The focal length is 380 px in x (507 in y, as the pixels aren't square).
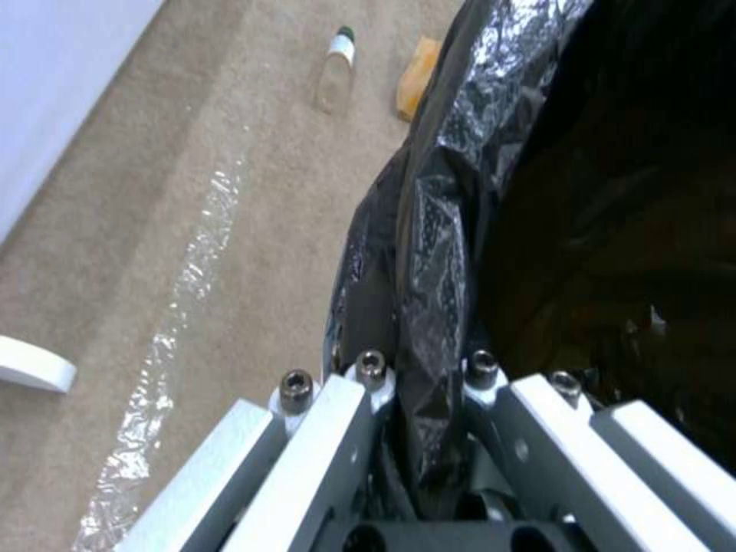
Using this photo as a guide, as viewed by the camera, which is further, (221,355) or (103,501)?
(221,355)

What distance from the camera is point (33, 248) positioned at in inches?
19.66

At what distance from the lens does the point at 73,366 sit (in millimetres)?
451

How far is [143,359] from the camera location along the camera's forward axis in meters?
0.486

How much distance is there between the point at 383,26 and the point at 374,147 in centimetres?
31.2

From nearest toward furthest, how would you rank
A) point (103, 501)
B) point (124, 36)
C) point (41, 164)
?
point (103, 501) < point (41, 164) < point (124, 36)

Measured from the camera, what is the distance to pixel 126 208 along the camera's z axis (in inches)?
21.91

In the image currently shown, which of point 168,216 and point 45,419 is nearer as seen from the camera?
point 45,419

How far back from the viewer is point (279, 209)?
0.632 metres

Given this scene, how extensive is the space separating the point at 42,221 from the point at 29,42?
0.565 ft

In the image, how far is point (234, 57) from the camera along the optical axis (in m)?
0.734

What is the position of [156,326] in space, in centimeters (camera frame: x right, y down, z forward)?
(-28.8, 5.2, 50.7)

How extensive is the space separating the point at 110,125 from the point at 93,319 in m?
0.259

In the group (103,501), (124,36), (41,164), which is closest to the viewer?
(103,501)

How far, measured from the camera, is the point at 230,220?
0.598 meters

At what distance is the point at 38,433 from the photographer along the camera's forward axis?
16.81 inches

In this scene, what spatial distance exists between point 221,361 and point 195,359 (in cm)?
3.4

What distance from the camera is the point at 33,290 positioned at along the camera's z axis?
48.1cm

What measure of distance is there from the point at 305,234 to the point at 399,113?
30.8 centimetres

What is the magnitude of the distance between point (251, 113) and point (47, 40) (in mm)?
289

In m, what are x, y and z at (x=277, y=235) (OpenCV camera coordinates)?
(-0.147, -0.048, 0.613)

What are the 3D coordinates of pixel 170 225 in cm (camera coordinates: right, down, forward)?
(-30.0, -5.7, 56.6)

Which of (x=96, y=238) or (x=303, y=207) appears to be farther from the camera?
(x=303, y=207)
